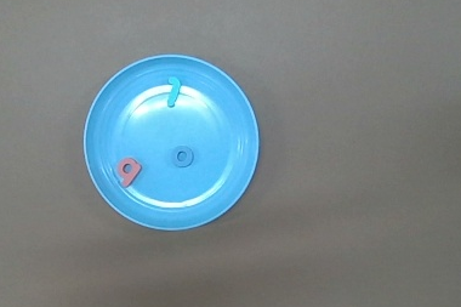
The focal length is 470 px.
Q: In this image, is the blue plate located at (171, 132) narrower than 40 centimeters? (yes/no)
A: Yes.
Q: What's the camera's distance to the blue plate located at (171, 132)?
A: 0.547 meters.
